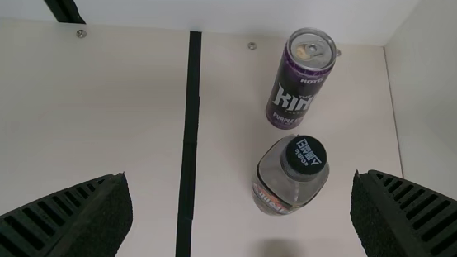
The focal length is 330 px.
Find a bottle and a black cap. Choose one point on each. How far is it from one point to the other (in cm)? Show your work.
Bottle: at (292, 171), depth ≈ 28.7 cm
Black cap: at (305, 150), depth ≈ 29.1 cm
Gap across the image ≈ 2.2 cm
Depth gap = 29.1 − 28.7 = 0.4 cm
Straight-line distance = √(gap across the image² + depth gap²) = √(2.2² + 0.4²) = 2.2 cm
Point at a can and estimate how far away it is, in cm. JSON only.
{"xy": [308, 55], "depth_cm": 34.0}
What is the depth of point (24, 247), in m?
0.070
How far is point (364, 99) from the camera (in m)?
0.510
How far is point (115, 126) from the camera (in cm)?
44.2
